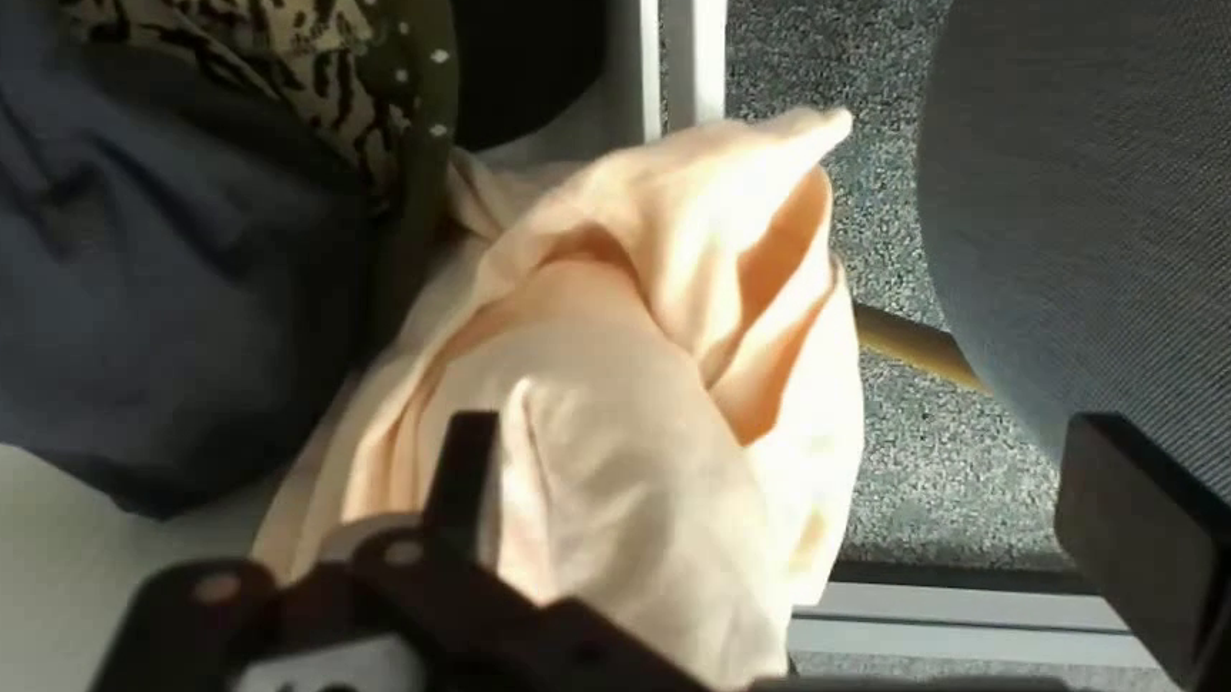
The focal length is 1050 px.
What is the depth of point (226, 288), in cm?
24.6
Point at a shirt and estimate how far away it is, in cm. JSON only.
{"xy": [628, 411], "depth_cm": 18.6}
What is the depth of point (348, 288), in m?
0.28
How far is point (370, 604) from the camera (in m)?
0.11
